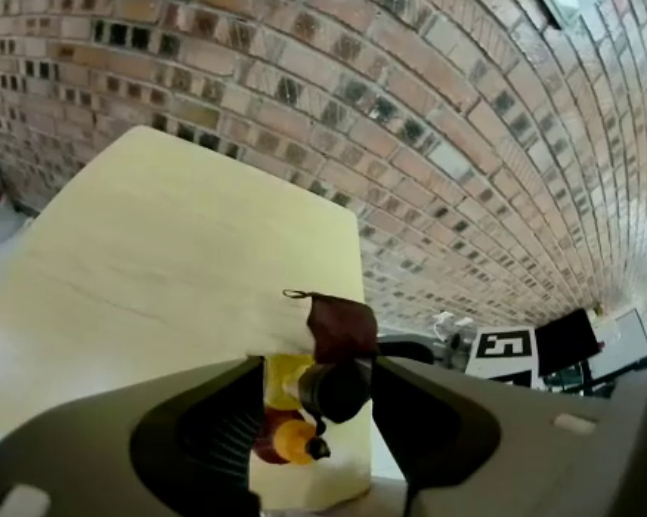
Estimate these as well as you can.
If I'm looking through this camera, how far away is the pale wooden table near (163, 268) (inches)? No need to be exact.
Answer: 11 inches
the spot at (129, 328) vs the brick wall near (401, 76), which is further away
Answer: The brick wall near (401, 76)
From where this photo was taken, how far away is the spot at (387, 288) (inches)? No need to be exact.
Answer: 37 inches
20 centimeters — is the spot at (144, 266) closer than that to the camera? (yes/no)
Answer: No
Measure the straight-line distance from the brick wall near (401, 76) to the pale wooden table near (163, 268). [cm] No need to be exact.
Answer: 52 centimeters
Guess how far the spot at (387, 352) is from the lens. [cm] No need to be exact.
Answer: 27 centimeters
